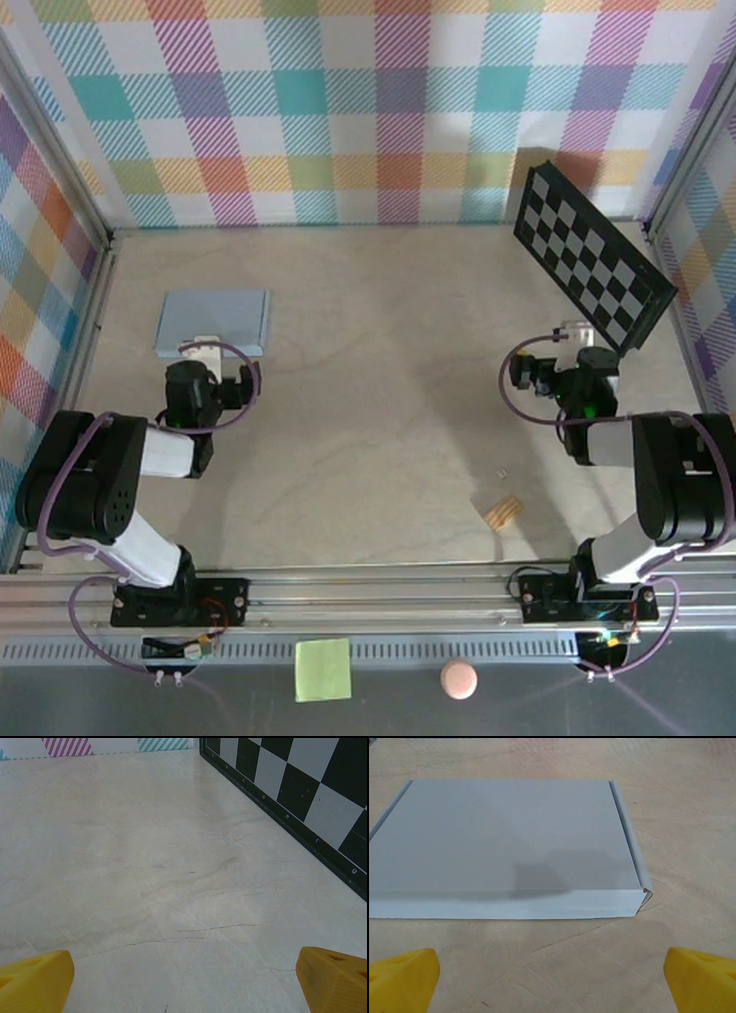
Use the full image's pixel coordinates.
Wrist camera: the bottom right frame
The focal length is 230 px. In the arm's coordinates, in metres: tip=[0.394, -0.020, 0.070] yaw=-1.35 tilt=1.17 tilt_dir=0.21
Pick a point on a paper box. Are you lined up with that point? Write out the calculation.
Paper box: at (501, 841)
Spot straight below the gripper: (548, 993)
Offset right in the picture ≈ -0.035 m
Offset up in the picture ≈ 0.093 m
Picture right, in the arm's axes = (cos(yaw), sin(yaw)) = (cos(-1.35), sin(-1.35)) = (0.219, -0.976)
Picture up, in the arm's axes = (-sin(yaw), cos(yaw)) = (0.976, 0.219)
Move = offset right × picture right + offset up × picture up = -0.035 × (0.219, -0.976) + 0.093 × (0.976, 0.219) = (0.083, 0.055) m
Goal = tip + move = (0.394, -0.020) + (0.083, 0.055) = (0.477, 0.035) m
Distance to move = √(0.083² + 0.055²) = 0.100 m
Lined up (within 0.02 m)? 0.100 ≥ 0.02, so no
